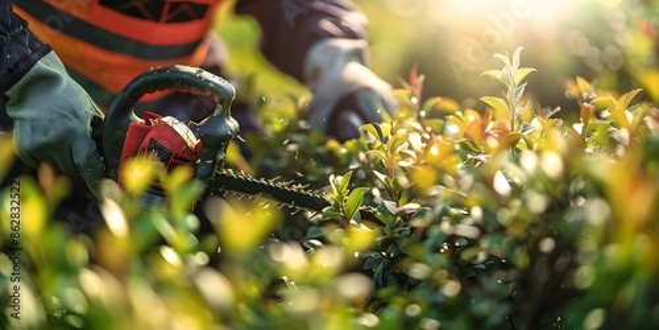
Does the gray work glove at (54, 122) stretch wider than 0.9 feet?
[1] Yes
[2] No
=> 2
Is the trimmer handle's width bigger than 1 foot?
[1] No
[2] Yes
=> 1
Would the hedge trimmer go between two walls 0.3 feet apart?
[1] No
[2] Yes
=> 1
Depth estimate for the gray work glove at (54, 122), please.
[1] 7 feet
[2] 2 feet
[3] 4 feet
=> 1
